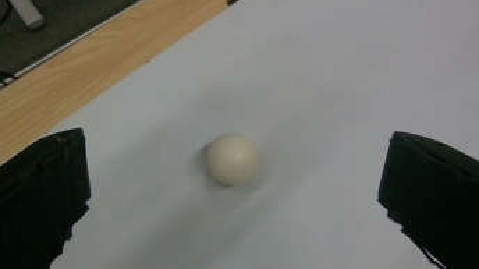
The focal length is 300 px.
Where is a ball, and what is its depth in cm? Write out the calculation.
Location: (231, 159)
Edge pixels: (203, 160), (259, 160)
Apparent size = 259 - 203 = 56 px
True size: about 4.3 cm
Depth = focal length * true size / apparent size = 300 * 4.3 / 56 = 23.0 cm
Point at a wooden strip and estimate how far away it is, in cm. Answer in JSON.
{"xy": [71, 81], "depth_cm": 32.8}
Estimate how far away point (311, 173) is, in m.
0.248
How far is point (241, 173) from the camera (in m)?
0.219
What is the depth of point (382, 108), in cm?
27.0
